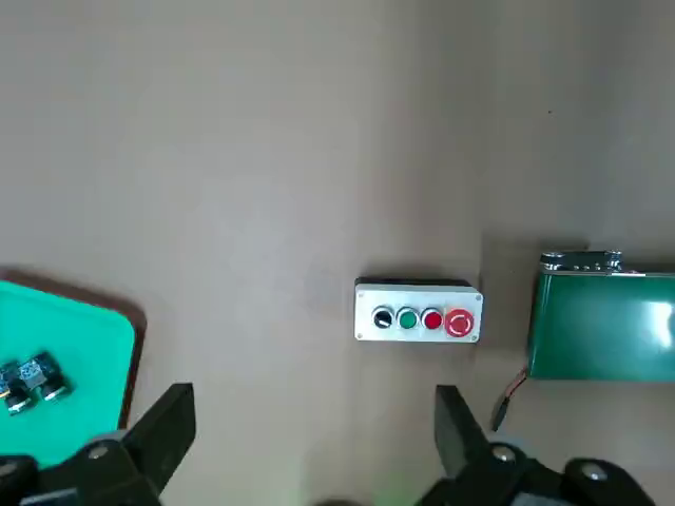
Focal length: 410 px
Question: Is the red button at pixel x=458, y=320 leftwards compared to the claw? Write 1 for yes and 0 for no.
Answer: 0

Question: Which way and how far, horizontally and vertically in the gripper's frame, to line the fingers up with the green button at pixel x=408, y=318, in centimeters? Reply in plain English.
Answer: You'd move 9.4 cm to the right and 7.8 cm down.

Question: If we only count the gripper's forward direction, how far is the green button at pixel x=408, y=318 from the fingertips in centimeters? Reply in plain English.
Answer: Estimated 38.2 cm.

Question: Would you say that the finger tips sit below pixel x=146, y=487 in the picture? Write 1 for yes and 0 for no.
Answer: 0.

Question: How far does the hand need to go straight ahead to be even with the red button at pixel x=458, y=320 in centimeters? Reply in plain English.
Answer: Around 37.6 cm forward.

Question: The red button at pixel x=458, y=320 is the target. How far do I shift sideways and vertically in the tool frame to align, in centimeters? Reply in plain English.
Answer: Aligning the claw with the red button at pixel x=458, y=320 in the end effector's frame takes 15.8 cm to the right and 7.9 cm down.

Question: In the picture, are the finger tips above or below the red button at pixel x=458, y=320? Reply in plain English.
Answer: The finger tips appear below the red button at pixel x=458, y=320 in the picture.

